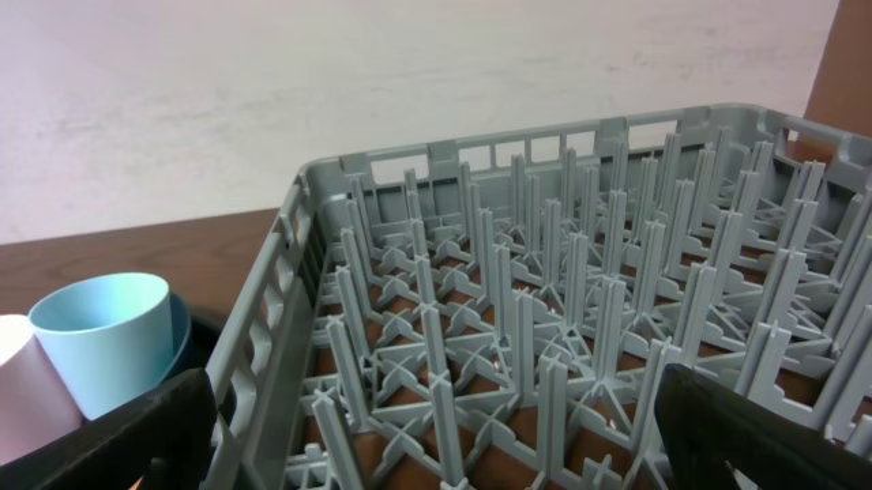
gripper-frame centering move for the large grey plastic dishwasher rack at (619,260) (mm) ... 156 right; 96 down
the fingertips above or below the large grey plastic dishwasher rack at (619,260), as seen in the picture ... below
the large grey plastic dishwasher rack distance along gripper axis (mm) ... 261
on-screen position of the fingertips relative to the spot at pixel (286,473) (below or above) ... above
